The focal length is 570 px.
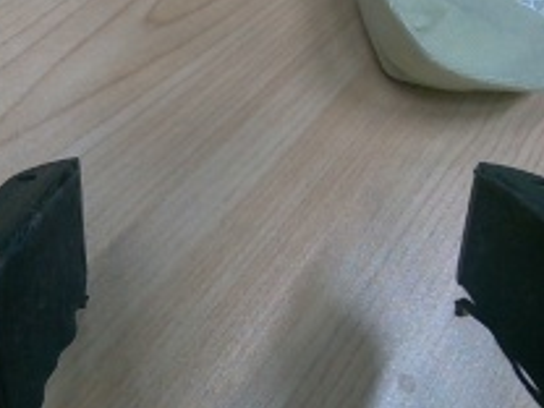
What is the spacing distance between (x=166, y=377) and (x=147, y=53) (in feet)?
0.249

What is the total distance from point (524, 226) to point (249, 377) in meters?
0.055

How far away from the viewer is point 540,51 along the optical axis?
6.47 inches

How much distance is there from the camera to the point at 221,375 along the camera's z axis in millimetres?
106

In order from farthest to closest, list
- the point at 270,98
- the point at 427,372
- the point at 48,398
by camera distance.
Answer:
the point at 270,98 > the point at 427,372 > the point at 48,398

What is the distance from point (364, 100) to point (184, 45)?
0.156 ft

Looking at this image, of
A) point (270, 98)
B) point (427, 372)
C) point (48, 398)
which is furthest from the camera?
point (270, 98)

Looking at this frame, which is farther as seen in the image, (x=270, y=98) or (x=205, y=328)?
(x=270, y=98)

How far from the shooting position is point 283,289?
117 millimetres

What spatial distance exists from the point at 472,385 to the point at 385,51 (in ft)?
0.263

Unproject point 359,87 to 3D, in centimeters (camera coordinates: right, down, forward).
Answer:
(2.2, -3.0, 14.8)

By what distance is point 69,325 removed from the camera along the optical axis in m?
0.085

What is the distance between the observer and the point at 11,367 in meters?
0.065

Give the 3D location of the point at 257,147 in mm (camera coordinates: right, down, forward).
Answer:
(-4, -13, 131)

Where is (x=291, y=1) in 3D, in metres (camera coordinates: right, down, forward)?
(0.005, -0.056, 0.156)

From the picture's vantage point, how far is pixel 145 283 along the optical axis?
11.0cm

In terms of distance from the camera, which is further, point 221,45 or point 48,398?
point 221,45

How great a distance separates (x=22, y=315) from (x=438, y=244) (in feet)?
0.309

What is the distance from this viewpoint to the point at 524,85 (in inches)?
5.72

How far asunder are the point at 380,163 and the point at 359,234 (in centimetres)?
2.0

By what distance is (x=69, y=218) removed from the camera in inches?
3.23

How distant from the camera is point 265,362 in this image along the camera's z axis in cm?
11.0

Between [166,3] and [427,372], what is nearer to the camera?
[427,372]
